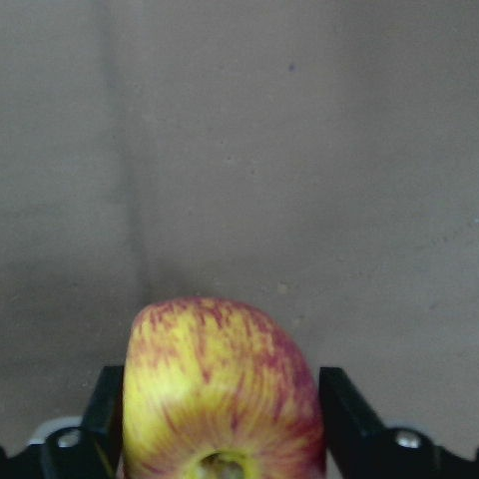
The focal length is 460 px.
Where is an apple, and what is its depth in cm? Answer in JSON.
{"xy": [221, 404], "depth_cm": 11.5}
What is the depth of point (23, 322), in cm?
17.0
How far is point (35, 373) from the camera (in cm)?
17.2
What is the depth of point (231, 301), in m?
0.153
